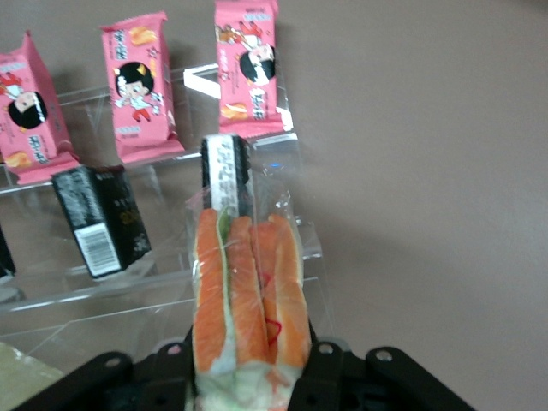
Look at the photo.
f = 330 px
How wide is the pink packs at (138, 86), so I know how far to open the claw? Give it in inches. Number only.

2.0

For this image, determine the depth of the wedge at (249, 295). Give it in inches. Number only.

4.8

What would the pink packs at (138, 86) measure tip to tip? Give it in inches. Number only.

4.6

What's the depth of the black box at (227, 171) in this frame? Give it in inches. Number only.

8.2

